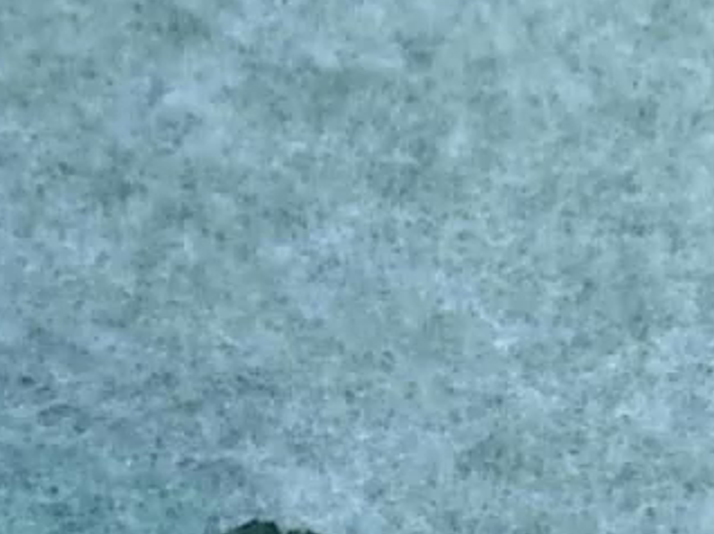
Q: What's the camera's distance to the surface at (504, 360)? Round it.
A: I'd say 15 centimetres.
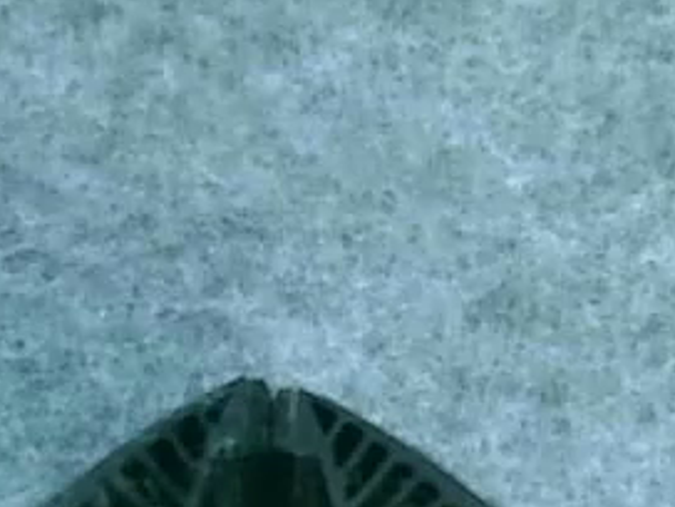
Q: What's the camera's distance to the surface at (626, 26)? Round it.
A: I'd say 15 centimetres.
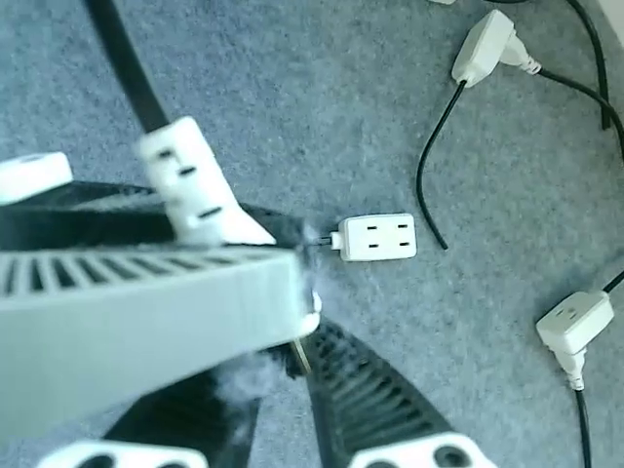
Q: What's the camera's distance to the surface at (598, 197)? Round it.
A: I'd say 36 centimetres.
